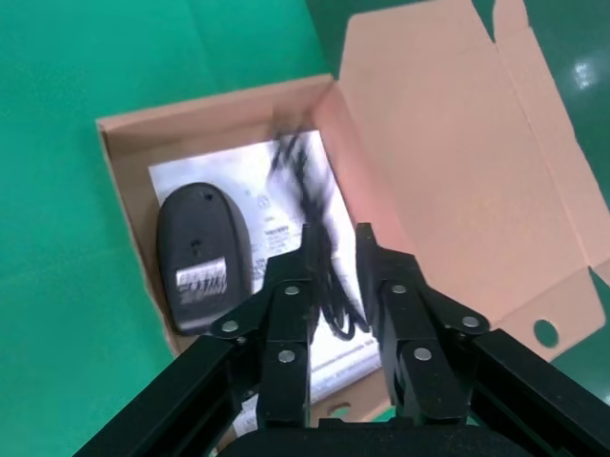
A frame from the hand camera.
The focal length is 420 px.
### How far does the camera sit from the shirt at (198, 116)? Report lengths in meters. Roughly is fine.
I can't tell, because I don't see any shirt.

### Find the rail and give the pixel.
I can't tell, because I don't see any rail.

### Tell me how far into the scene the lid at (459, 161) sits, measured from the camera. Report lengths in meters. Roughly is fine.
It's roughly 0.36 meters from the lens.

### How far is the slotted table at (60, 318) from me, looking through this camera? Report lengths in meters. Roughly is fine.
No slotted table in view, so I can't say.

